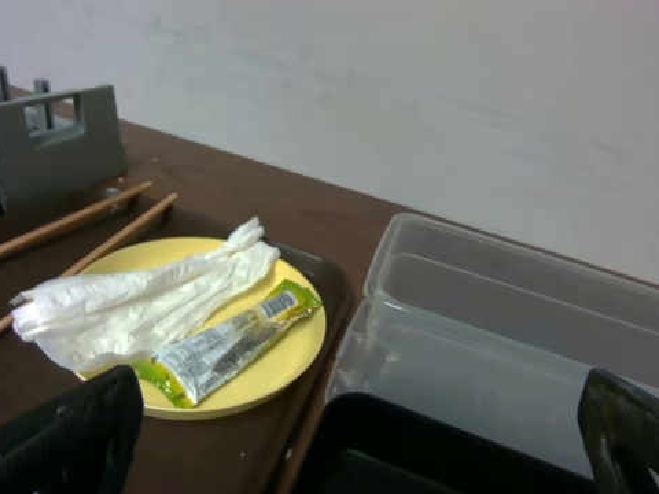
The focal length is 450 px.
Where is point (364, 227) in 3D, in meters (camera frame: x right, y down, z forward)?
(0.043, -0.024, 0.542)

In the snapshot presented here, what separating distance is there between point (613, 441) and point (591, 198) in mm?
548

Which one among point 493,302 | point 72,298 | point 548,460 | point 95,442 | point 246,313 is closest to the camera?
point 95,442

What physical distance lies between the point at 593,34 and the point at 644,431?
1.739 ft

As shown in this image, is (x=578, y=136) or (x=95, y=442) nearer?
(x=95, y=442)

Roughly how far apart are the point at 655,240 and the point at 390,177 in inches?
13.79

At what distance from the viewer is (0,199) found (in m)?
0.398

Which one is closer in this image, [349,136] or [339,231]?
[339,231]

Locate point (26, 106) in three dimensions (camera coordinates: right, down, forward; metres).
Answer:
(-0.262, -0.122, 0.398)

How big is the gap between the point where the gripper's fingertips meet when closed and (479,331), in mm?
166

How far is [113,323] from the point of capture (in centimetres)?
30.3

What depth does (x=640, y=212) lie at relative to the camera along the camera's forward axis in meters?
0.533

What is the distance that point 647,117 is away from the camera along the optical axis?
486 mm

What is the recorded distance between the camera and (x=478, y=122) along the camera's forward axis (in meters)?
0.542

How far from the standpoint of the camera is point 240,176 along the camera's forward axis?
59.3 centimetres

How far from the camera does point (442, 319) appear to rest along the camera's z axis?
240 mm

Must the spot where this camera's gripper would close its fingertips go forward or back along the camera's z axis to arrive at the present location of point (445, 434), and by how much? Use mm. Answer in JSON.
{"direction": "forward", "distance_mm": 160}

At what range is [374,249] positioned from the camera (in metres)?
0.501

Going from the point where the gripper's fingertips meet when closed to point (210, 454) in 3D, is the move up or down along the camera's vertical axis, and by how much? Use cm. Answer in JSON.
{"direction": "down", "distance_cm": 8.4}

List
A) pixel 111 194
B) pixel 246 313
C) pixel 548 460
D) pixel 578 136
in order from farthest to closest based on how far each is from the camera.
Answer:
pixel 578 136
pixel 111 194
pixel 246 313
pixel 548 460

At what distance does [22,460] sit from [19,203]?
1.404 feet

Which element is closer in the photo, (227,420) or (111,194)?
(227,420)

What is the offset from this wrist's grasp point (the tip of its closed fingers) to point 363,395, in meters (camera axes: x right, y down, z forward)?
(0.015, 0.053, 0.167)

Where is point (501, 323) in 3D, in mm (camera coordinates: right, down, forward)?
(144, 64, 364)

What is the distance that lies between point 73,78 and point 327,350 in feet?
1.950

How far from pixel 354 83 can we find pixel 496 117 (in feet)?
0.594

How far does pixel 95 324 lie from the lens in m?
0.294
